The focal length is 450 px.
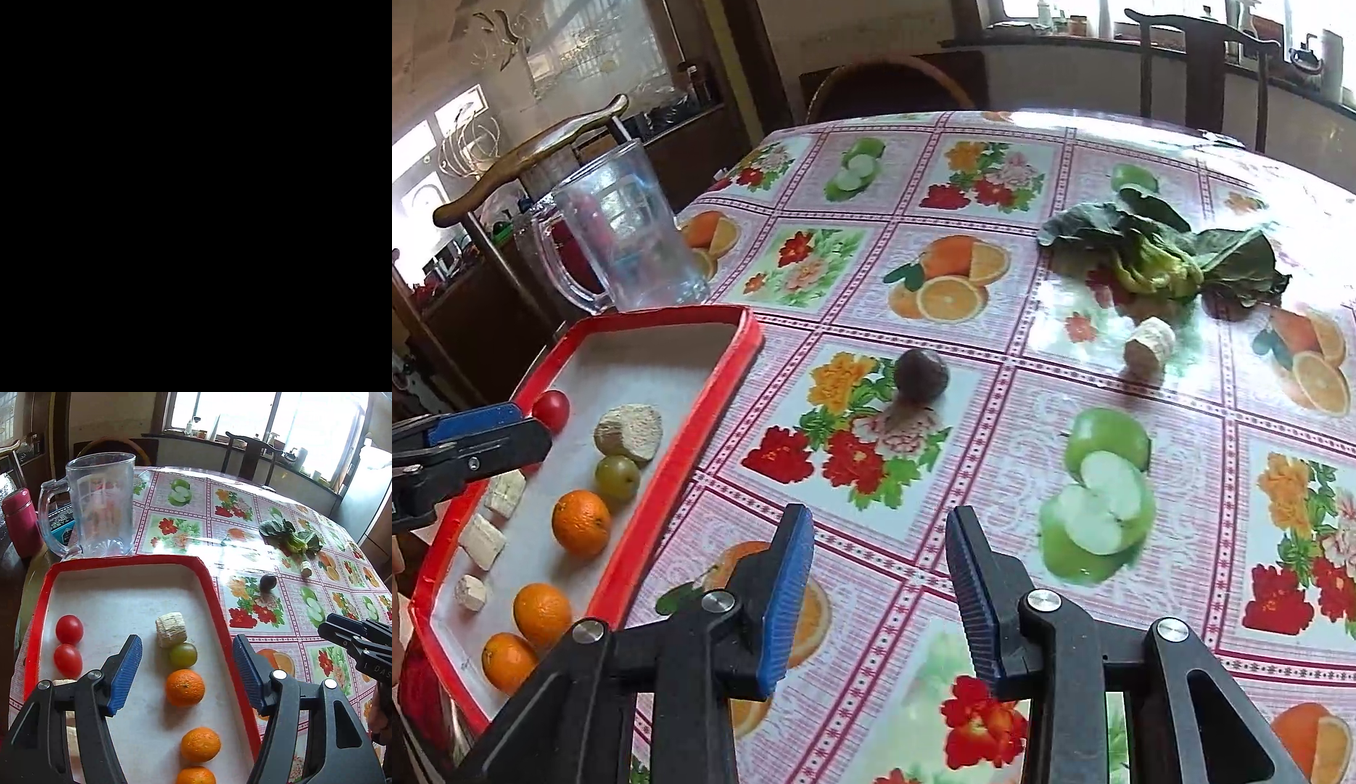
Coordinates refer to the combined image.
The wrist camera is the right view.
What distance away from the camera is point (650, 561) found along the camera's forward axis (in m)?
0.19

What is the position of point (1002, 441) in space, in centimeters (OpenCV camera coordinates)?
(5.9, 2.3, 20.1)

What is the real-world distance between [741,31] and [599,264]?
160.1 cm

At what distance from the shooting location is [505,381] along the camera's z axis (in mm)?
925

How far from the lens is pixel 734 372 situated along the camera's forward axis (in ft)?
0.81

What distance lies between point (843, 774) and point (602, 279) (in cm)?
36.5

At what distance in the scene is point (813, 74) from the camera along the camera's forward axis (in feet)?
4.87

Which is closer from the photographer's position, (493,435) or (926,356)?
(493,435)

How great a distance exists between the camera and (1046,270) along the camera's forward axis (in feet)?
0.89

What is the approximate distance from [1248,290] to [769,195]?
0.41m

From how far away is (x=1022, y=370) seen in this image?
0.22 meters

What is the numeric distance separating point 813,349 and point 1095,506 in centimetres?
18.6

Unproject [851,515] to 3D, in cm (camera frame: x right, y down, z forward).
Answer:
(-1.0, 5.4, 19.1)

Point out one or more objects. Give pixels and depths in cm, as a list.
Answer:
- dark fruit (921, 374): 21.5 cm
- tabletop (1010, 411): 21.1 cm

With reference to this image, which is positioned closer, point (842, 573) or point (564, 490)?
point (842, 573)

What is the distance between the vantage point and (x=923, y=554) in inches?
6.80

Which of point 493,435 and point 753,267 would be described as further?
point 753,267

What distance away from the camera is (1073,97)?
1.09 metres
